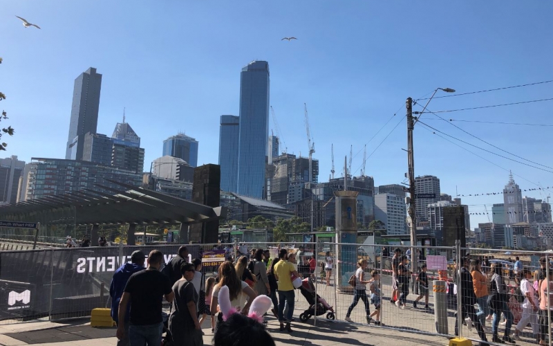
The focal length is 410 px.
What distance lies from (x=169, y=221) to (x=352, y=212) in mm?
11920

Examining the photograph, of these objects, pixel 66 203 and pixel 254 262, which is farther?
pixel 66 203

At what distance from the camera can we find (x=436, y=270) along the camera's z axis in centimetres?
1014

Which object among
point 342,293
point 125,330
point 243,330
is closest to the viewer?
point 243,330

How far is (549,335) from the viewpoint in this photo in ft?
24.7

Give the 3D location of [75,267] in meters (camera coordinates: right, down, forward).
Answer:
(-5.12, 2.40, 10.51)

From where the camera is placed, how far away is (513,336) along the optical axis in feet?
29.1

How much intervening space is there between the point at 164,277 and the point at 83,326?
5.48 m

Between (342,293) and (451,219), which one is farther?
(451,219)

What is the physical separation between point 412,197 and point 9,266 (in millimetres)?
17845

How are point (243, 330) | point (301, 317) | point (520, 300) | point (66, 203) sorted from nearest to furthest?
point (243, 330)
point (520, 300)
point (301, 317)
point (66, 203)

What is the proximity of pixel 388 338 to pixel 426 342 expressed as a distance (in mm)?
820

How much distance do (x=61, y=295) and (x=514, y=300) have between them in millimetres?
10573

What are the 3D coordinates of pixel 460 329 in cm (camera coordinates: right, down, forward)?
(369, 313, 828)

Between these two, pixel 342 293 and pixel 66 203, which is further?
pixel 66 203

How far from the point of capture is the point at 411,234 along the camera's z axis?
20328 mm

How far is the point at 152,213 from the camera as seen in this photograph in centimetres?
2266

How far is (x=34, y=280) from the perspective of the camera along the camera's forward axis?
998 cm

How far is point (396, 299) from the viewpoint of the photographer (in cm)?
1196

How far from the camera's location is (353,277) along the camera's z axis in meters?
10.6

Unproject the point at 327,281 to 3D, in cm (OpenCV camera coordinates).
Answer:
(145, 308, 1178)

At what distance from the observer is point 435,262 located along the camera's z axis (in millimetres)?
9148

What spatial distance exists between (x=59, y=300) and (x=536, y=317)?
35.6 ft
